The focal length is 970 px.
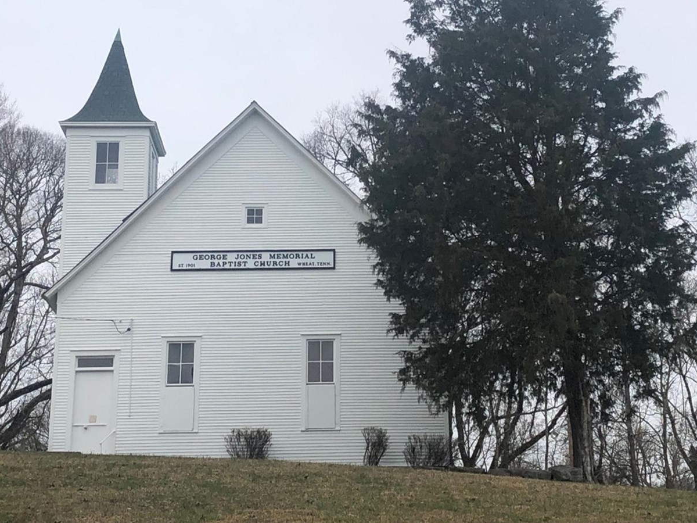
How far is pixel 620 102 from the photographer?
18624 mm

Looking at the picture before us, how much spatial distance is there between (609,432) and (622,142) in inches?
635

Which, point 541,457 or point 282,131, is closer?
point 282,131

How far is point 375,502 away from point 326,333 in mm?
8959

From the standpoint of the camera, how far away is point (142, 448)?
846 inches

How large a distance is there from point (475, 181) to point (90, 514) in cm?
908

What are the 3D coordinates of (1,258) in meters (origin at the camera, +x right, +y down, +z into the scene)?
(-12.69, -0.12, 35.92)

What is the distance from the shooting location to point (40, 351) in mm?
36981

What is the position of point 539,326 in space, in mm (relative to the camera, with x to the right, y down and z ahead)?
(3349, 1133, 16886)

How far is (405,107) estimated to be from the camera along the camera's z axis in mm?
19864

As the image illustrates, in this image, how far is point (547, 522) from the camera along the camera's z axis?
12.3 m

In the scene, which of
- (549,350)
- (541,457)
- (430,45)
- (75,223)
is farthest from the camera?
(541,457)

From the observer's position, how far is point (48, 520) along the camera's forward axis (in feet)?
39.4

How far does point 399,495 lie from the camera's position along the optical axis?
45.5ft

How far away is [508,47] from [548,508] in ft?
29.9

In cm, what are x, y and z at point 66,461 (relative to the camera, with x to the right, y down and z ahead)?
(-472, 335, 1642)

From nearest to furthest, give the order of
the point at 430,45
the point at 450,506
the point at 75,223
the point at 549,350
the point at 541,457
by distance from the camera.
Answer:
1. the point at 450,506
2. the point at 549,350
3. the point at 430,45
4. the point at 75,223
5. the point at 541,457

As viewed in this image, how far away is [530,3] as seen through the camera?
18.9 metres

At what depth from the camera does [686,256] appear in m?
17.9

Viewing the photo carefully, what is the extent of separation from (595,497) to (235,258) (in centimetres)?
1092

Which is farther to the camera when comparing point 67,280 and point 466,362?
point 67,280

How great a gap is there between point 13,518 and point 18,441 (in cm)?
2804

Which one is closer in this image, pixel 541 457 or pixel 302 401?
pixel 302 401
